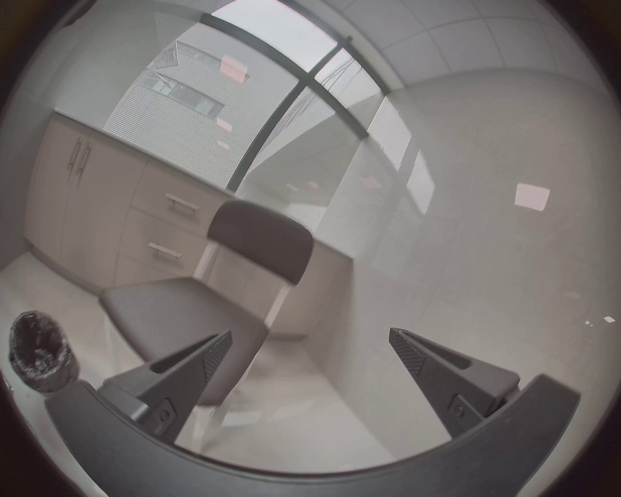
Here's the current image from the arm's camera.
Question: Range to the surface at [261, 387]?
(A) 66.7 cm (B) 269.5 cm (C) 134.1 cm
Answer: A

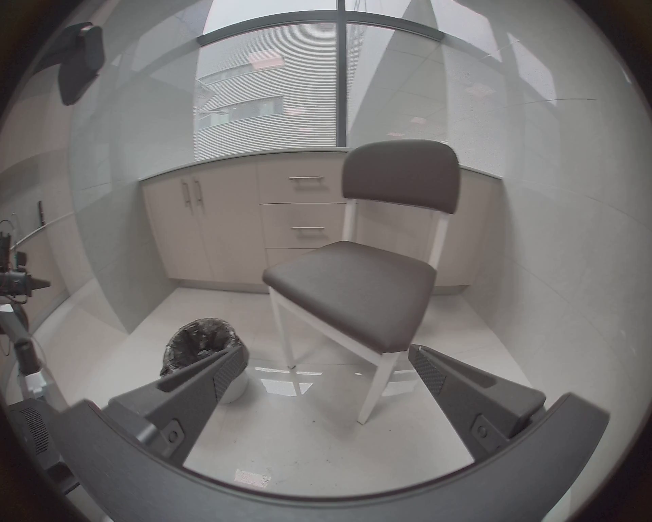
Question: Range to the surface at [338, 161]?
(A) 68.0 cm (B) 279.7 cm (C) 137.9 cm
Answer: A

